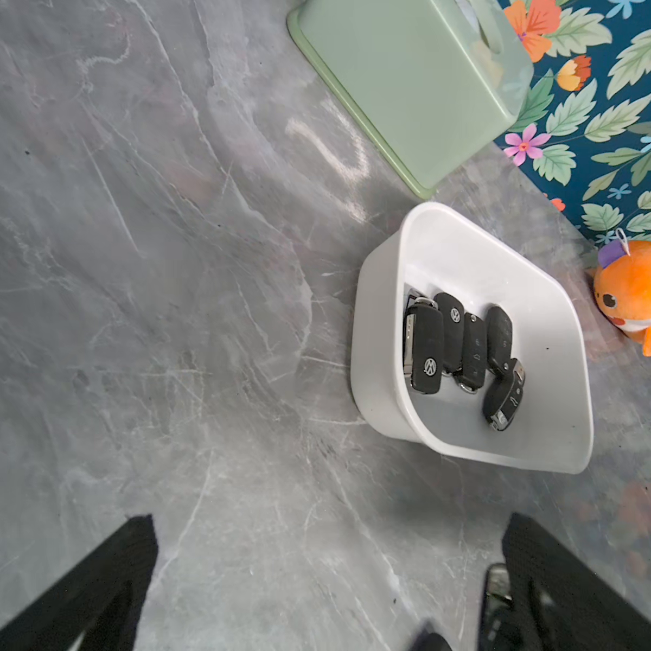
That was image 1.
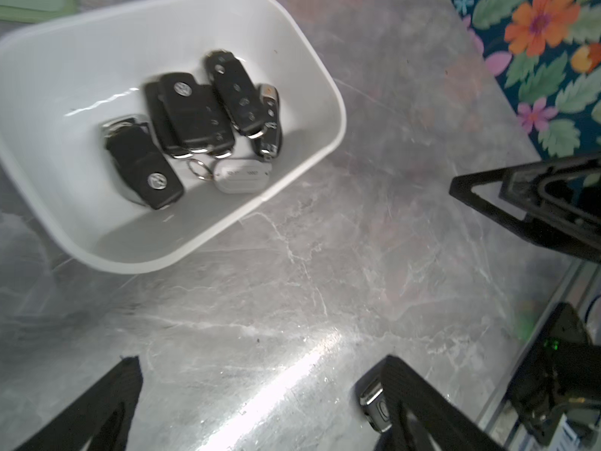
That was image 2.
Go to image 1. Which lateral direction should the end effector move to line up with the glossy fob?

Right.

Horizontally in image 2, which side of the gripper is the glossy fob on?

Left.

